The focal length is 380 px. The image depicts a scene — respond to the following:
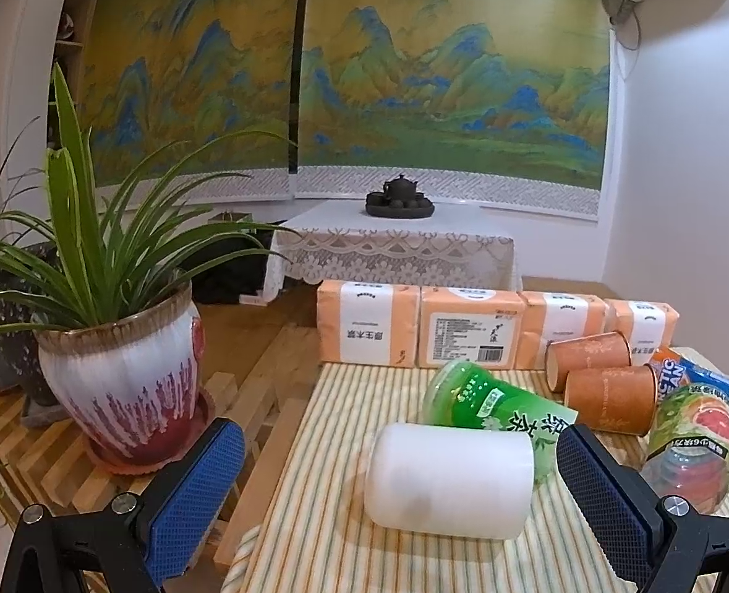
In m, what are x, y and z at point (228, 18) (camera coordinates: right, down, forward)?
(-0.713, -1.371, 1.434)

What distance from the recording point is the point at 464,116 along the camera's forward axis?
4.980 feet

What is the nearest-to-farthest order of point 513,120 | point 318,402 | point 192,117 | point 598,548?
point 598,548
point 318,402
point 513,120
point 192,117

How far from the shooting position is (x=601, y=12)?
1.184m

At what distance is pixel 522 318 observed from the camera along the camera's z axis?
389 mm

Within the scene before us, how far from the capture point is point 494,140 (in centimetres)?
153.8

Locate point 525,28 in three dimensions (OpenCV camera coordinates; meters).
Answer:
(0.697, -1.240, 1.309)

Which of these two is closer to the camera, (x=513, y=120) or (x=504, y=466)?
(x=504, y=466)

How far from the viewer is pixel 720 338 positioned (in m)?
0.795

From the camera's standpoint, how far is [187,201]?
70.00 inches

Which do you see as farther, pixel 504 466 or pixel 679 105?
pixel 679 105

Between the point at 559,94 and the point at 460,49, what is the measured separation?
494 millimetres

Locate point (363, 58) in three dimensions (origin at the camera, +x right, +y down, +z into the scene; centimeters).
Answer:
(-3.0, -107.0, 147.6)

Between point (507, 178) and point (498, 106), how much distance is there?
342 millimetres

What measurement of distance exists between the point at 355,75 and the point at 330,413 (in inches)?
63.17

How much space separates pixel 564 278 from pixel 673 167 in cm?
81.4

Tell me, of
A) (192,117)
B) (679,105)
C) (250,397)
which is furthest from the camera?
(192,117)

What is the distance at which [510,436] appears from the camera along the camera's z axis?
211mm

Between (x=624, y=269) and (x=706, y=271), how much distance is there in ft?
1.870

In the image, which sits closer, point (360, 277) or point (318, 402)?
point (318, 402)

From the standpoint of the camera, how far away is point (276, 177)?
1.706 metres

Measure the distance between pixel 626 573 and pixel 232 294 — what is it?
1421mm

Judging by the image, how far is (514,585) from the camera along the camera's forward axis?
0.171 metres
